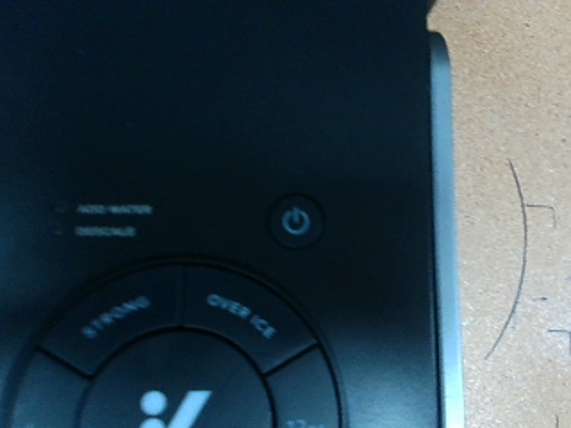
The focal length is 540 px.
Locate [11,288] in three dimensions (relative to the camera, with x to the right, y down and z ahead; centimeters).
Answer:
(-5.8, 1.5, 11.3)

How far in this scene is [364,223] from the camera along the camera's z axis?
4.71 inches

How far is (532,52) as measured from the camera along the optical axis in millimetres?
456

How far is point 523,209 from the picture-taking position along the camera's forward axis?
439 mm

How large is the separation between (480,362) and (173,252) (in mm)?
364

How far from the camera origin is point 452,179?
123 millimetres

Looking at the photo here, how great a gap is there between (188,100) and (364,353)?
67 mm

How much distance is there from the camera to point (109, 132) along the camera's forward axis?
119mm

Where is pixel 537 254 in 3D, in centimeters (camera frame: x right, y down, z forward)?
(19.2, 3.2, 43.5)

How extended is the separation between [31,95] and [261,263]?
2.44 inches

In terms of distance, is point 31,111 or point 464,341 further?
point 464,341

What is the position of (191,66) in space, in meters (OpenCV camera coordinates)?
(-0.023, -0.033, 0.123)

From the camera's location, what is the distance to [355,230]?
11.9 cm

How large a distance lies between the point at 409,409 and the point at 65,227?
0.08m

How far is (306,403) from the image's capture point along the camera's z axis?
112 millimetres

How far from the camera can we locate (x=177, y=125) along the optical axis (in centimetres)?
12.1

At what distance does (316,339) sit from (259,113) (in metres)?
0.05

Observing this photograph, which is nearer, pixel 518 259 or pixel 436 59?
pixel 436 59

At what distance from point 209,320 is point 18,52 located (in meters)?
0.07

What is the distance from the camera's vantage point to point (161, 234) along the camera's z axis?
116 millimetres

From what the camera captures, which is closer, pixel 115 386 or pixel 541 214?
pixel 115 386
